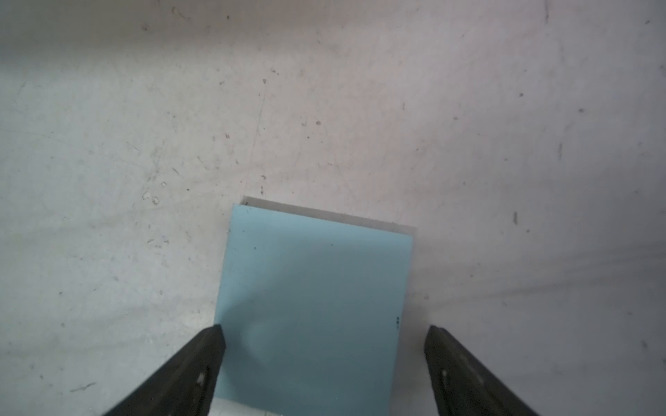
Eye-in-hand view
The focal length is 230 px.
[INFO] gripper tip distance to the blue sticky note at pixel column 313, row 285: 2.1 centimeters
